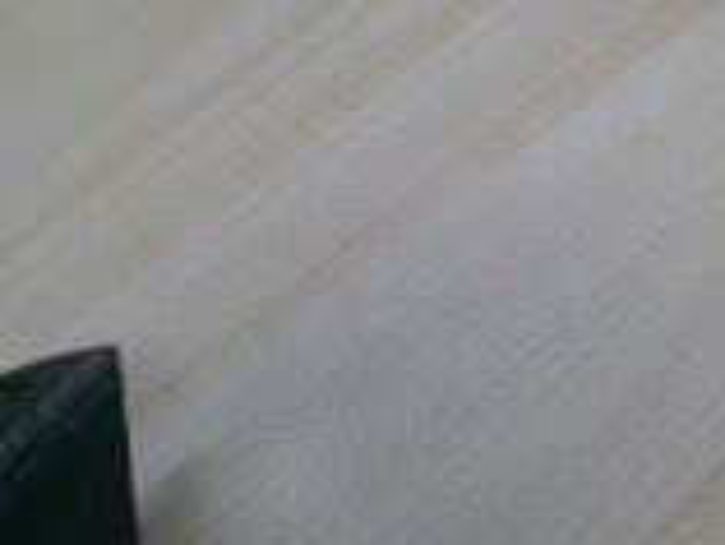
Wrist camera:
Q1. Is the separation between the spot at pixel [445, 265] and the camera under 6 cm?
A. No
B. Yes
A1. A.

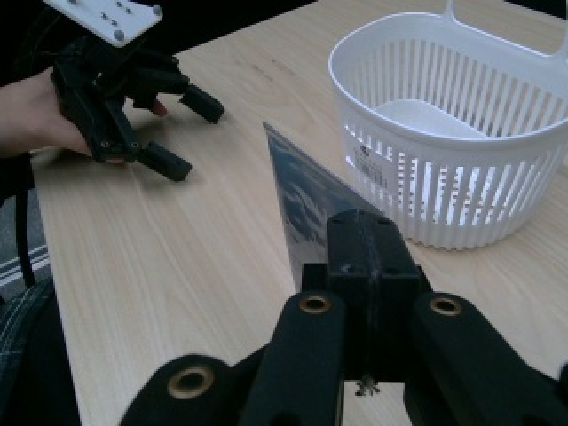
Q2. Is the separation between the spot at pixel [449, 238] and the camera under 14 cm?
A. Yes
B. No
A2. B.

